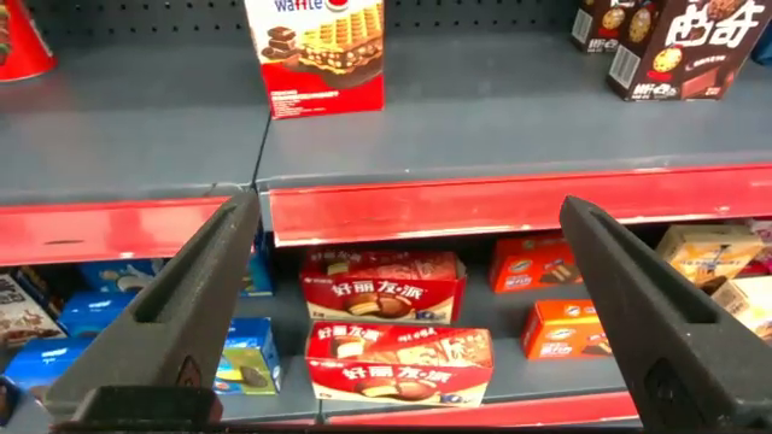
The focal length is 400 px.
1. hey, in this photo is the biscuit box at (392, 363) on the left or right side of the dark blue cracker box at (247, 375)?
Right.
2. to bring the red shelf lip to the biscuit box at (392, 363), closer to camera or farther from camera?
Farther.
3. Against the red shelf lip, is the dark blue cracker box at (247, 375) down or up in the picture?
Down.
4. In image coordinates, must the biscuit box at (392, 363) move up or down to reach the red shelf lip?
Up.
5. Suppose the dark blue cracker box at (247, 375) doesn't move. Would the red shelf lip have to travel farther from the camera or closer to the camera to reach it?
Farther.
